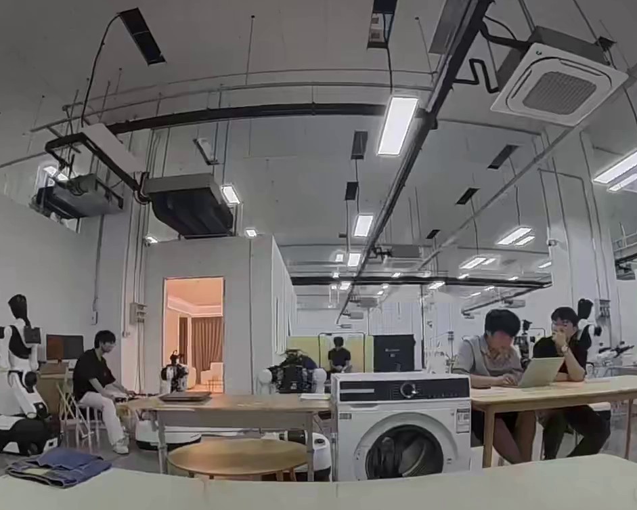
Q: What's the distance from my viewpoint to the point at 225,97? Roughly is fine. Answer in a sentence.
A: The point at 225,97 lies at roughly 6.3 m from the camera.
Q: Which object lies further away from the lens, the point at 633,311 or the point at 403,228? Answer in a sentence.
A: Comparing how far the point at 633,311 and the point at 403,228 are from the camera, the farther is the point at 403,228.
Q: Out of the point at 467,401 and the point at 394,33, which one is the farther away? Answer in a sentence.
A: Out of the point at 467,401 and the point at 394,33, the one further from the camera is the point at 394,33.
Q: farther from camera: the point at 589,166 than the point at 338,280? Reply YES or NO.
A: NO
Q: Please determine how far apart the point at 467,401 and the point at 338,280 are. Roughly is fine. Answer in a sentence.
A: Measured point to point, the point at 467,401 and the point at 338,280 are 7.8 m apart.
